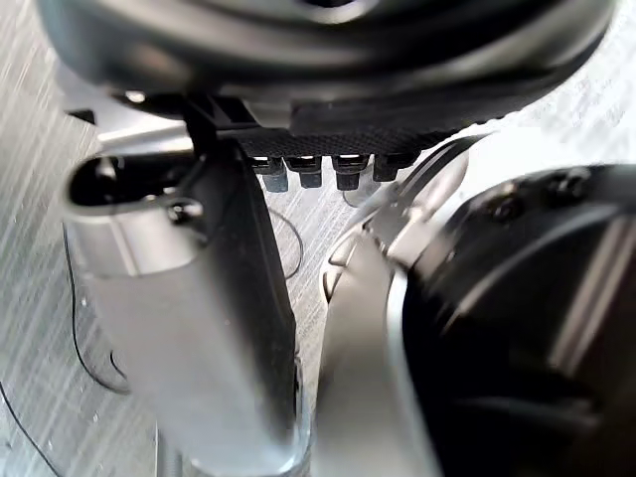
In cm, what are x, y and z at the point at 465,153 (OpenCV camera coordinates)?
(5.2, -3.2, 10.9)

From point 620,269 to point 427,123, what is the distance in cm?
7.6

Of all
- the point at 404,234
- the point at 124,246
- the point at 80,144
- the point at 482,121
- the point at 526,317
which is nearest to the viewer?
the point at 124,246

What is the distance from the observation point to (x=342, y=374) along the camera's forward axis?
3.27 inches

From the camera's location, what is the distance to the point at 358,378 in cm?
8.0

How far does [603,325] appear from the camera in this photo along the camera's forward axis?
7.9cm

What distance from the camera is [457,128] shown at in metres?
0.065

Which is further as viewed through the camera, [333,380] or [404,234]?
[404,234]

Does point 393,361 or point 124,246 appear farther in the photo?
point 393,361

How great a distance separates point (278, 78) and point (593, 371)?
9.9cm

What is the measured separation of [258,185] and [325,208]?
533 millimetres

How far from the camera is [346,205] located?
596mm

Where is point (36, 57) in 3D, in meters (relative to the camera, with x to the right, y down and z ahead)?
(-0.618, -0.397, 0.623)

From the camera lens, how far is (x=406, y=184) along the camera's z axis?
165mm

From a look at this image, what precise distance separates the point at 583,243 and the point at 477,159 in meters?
0.050

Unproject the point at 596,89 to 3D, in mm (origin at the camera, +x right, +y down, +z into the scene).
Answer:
(480, -266, 514)

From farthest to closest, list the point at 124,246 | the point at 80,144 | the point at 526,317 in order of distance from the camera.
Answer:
1. the point at 80,144
2. the point at 526,317
3. the point at 124,246

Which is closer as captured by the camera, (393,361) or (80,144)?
(393,361)

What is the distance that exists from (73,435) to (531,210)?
1109 millimetres

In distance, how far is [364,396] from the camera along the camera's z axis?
0.077 meters

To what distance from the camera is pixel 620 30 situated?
49.5cm

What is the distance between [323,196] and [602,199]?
0.538 metres

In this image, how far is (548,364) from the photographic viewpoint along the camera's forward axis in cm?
8.0
